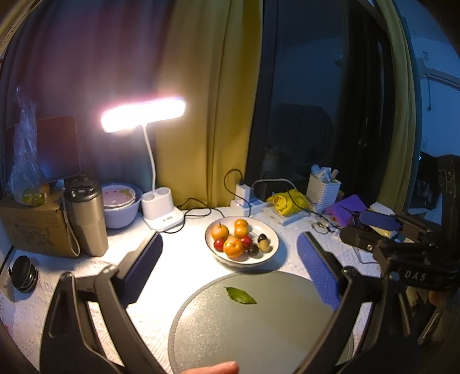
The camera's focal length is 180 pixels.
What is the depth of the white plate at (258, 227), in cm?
42.3
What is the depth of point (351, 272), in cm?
6.3
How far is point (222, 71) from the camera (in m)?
0.379
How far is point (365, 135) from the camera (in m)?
0.809
